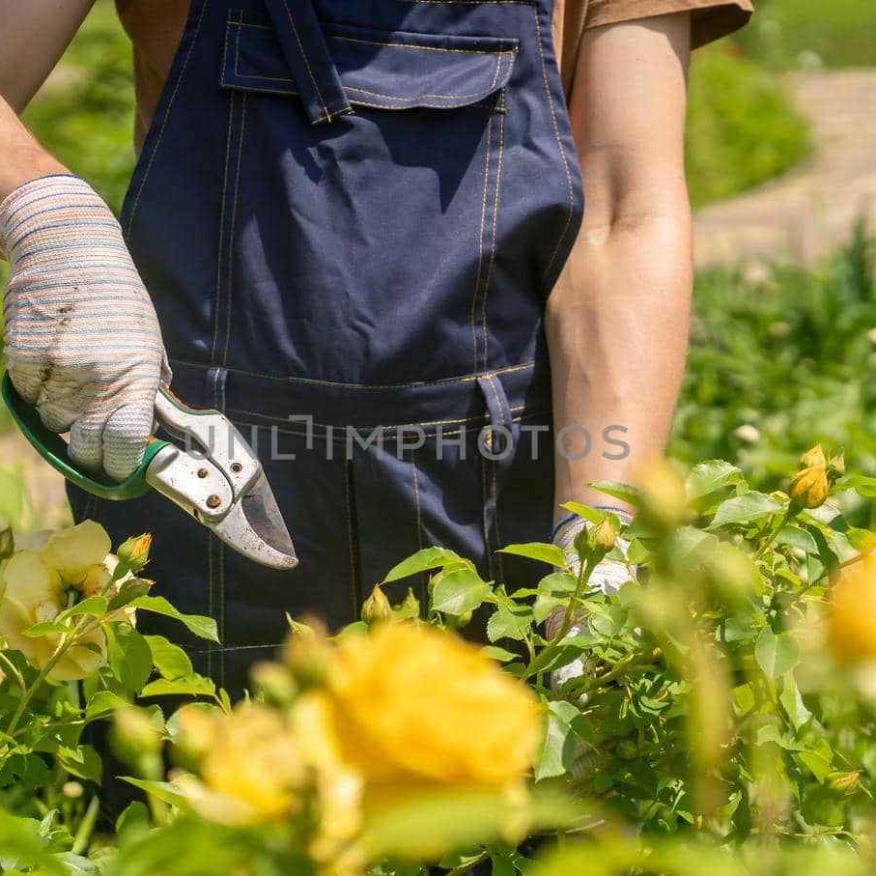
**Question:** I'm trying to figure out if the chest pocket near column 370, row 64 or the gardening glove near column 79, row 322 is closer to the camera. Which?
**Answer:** The gardening glove

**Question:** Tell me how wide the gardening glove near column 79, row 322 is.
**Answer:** Around 9.2cm

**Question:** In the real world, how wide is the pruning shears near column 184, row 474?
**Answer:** Around 6.2cm

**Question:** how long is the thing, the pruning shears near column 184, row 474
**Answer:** Around 19.9cm

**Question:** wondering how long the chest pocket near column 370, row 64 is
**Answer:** Around 19.9cm

